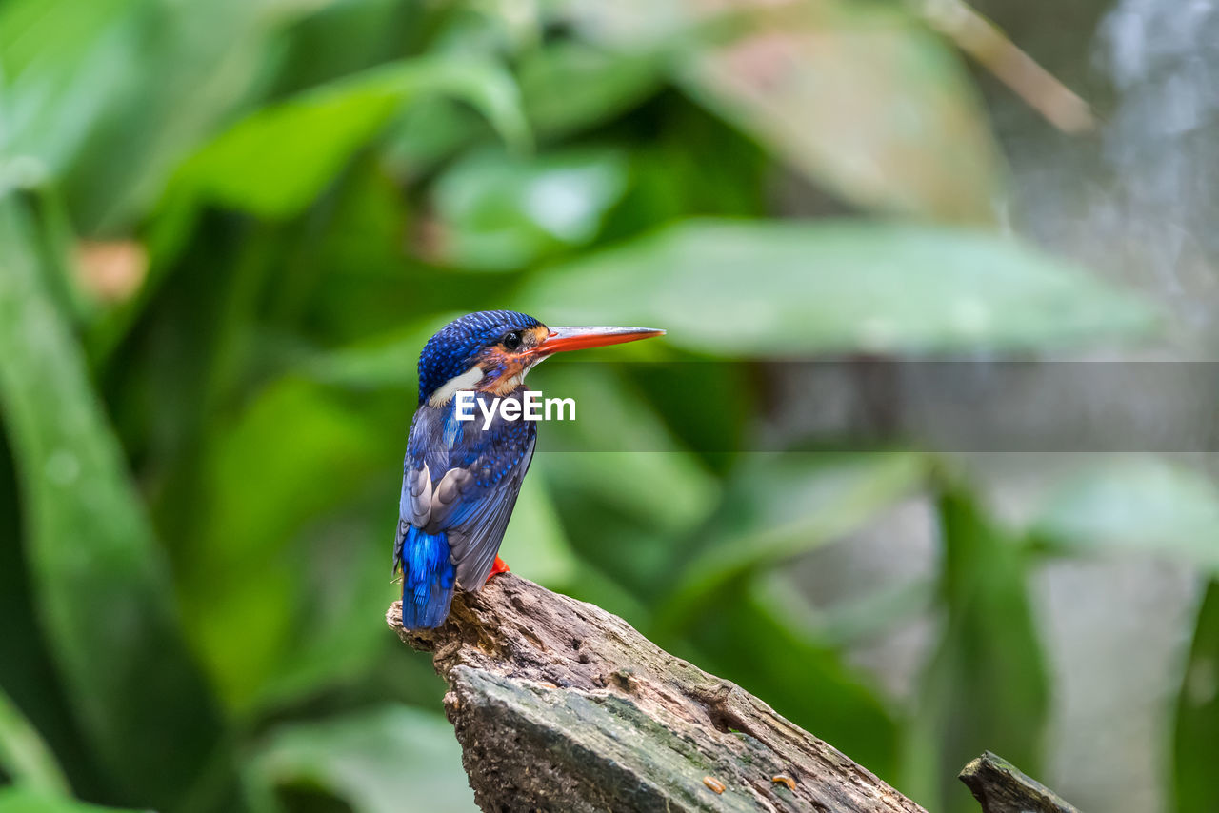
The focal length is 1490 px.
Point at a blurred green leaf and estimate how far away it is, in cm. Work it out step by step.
Pixel: (835, 292)
Edges: (533, 278), (1152, 312)
Span in the image = sqrt((1152 - 533)^2 + (312 - 278)^2) = 620 px
Actual span: about 27.0 cm
Distance from the camera = focal length * actual span / span in the image = 1490 * 27.0 / 620 = 64.9 cm
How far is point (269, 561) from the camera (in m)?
0.666
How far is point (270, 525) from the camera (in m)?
0.644
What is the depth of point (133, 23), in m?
0.738
